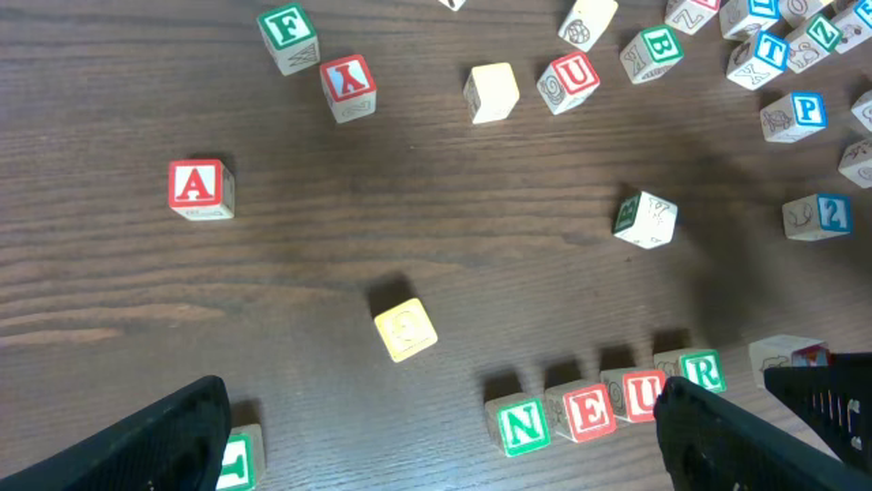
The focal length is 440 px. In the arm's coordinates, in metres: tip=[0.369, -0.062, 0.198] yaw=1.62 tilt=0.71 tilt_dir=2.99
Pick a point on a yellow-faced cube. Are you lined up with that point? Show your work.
Yellow-faced cube: pixel (406, 332)
Where the gripper would land if lowered straight down: (381, 369)
Gap right in the picture ≈ 0.012 m
Gap up in the picture ≈ 0.022 m
Picture right, in the arm's axes = (cos(yaw), sin(yaw)) = (cos(1.62), sin(1.62)) = (-0.049, 0.999)
Picture up, in the arm's axes = (-sin(yaw), cos(yaw)) = (-0.999, -0.049)
Move = gap right × picture right + gap up × picture up = 0.012 × (-0.049, 0.999) + 0.022 × (-0.999, -0.049) = (-0.023, 0.011) m
Target = tip + move = (0.369, -0.062) + (-0.023, 0.011) = (0.346, -0.051) m
Distance to move = √((-0.023)² + 0.011²) = 0.025 m
Lined up (within 0.02 m)? 0.025 ≥ 0.02, so no
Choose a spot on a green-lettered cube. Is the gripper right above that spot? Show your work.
Green-lettered cube: pixel (289, 33)
Where the gripper would land if lowered straight down: (381, 369)
Gap right in the picture ≈ -0.073 m
Gap up in the picture ≈ 0.216 m
Picture right, in the arm's axes = (cos(yaw), sin(yaw)) = (cos(1.62), sin(1.62)) = (-0.049, 0.999)
Picture up, in the arm's axes = (-sin(yaw), cos(yaw)) = (-0.999, -0.049)
Move = gap right × picture right + gap up × picture up = -0.073 × (-0.049, 0.999) + 0.216 × (-0.999, -0.049) = (-0.212, -0.084) m
Target = tip + move = (0.369, -0.062) + (-0.212, -0.084) = (0.157, -0.146) m
Distance to move = √((-0.212)² + (-0.084)²) = 0.228 m
Lined up (within 0.02 m)? 0.228 ≥ 0.02, so no
